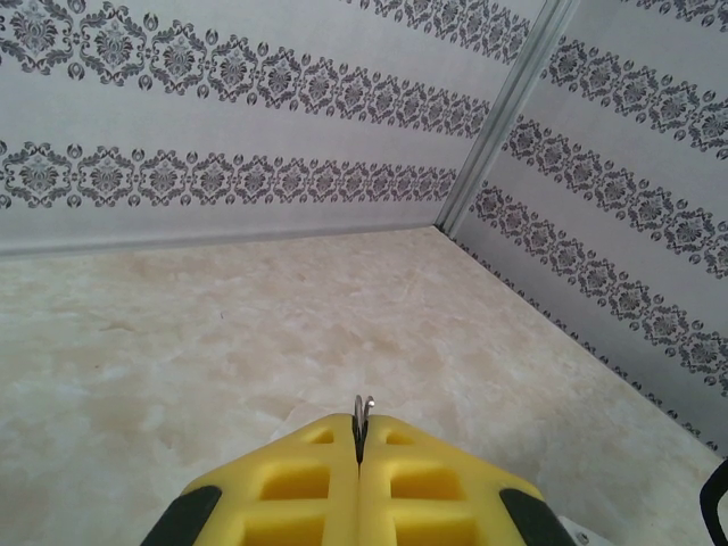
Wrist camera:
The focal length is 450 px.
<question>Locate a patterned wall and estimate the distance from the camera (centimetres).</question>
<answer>228,114, 51.5 cm</answer>
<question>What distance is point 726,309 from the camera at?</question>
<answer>61.8 cm</answer>
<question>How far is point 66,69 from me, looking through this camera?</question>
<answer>39.7 cm</answer>
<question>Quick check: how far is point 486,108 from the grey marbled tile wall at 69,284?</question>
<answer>Not found</answer>
